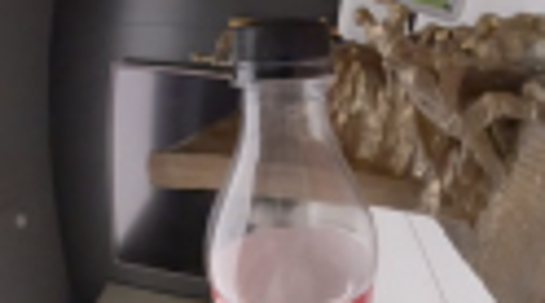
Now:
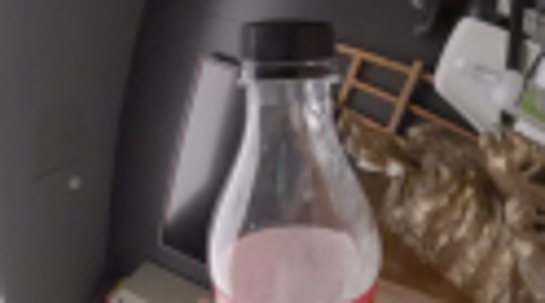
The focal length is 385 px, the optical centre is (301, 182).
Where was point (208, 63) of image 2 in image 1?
[122, 70]
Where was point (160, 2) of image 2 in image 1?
[65, 22]
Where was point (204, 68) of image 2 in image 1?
[118, 76]
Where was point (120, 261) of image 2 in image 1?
[83, 288]
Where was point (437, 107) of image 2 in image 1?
hidden
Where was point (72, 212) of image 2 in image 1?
[26, 251]
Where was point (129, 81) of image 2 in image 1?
[51, 107]
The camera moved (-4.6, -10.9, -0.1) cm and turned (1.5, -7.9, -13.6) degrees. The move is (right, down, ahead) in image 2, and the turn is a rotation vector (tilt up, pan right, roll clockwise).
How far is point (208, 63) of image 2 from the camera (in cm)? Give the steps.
Same point in image 1: (122, 70)
Lens distortion: too large to triangulate
Depth ≈ 225.5 cm
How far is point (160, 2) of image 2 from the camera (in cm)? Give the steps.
Same point in image 1: (65, 22)
Lens distortion: too large to triangulate
Depth ≈ 226.3 cm
